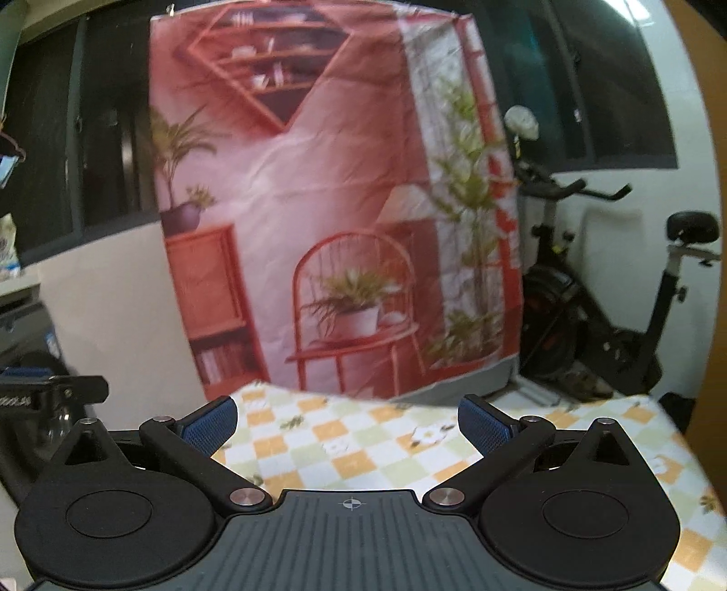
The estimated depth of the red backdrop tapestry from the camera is 38in.
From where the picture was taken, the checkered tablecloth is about 22in away.
